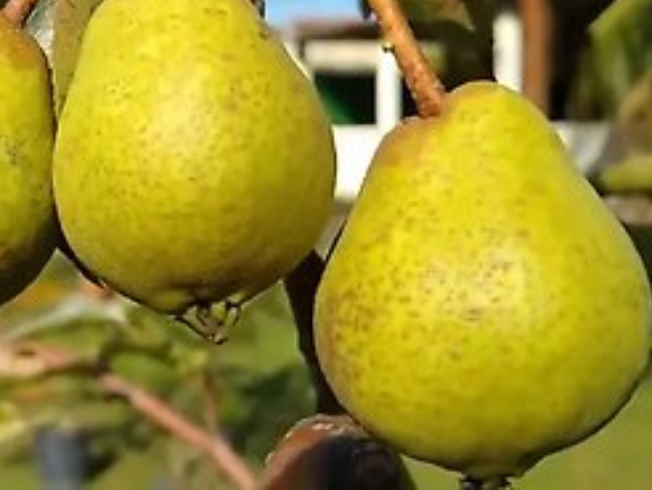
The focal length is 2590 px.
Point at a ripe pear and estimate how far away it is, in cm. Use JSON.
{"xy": [483, 295], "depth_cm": 52.2}
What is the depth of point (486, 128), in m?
0.560
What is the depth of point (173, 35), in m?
0.555
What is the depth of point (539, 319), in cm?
52.1
